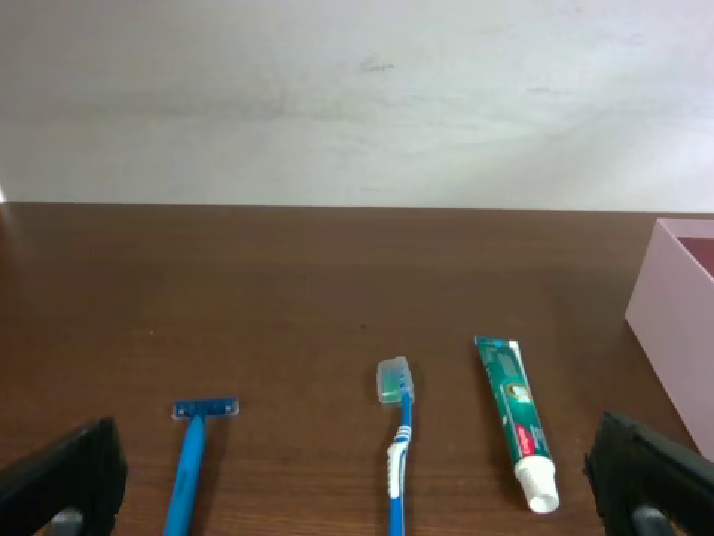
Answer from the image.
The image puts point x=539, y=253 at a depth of 51 cm.
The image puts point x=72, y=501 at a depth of 8 cm.
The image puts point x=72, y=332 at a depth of 41 cm.
